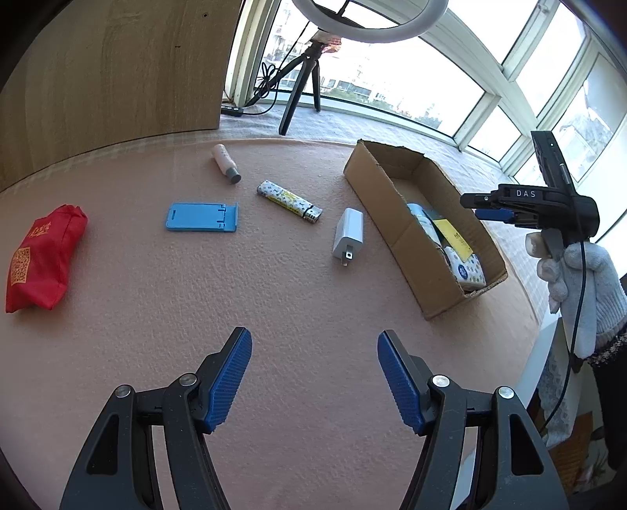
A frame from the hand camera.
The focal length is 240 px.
[request] In this image, which is closer: the blue phone stand seen at x=203, y=217 or the tripod seen at x=300, y=90? Tell me briefly.
[reply] That would be the blue phone stand.
[request] Estimate the camera's range to the small white tube seen at x=226, y=163. Tell me briefly.
[reply] It's 269 mm away.
[request] Which one is deeper in the image, the patterned lighter seen at x=289, y=201 or the white charger seen at x=348, y=236? Tell me briefly.
[reply] The patterned lighter is further.
[request] Could you work out the distance between the cardboard box seen at x=382, y=184 and the blue phone stand seen at x=203, y=217? Tell me briefly.
[reply] Straight line: 216 mm.
[request] Please tell me the depth of the cardboard box seen at x=382, y=184 as seen from the camera. Tell me briefly.
[reply] Approximately 283 mm.
[request] Work out how far the point at x=135, y=189 is from the tripod seen at x=300, y=90. Tell me briefly.
[reply] approx 318 mm
